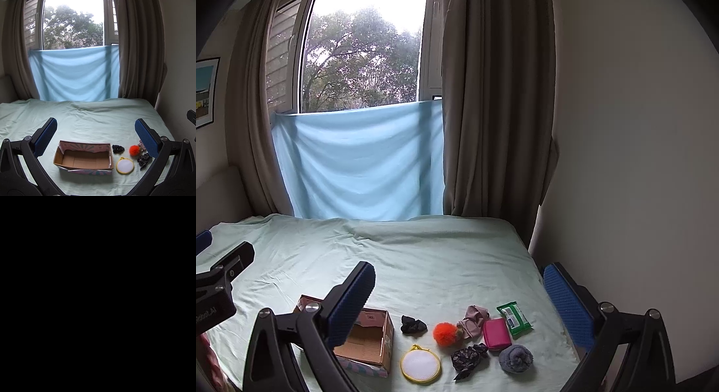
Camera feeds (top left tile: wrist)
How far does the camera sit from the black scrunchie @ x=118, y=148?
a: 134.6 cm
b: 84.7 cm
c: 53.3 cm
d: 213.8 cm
c
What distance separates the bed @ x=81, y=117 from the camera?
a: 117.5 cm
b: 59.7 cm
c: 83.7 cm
c
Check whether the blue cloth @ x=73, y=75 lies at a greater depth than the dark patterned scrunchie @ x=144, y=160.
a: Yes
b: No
a
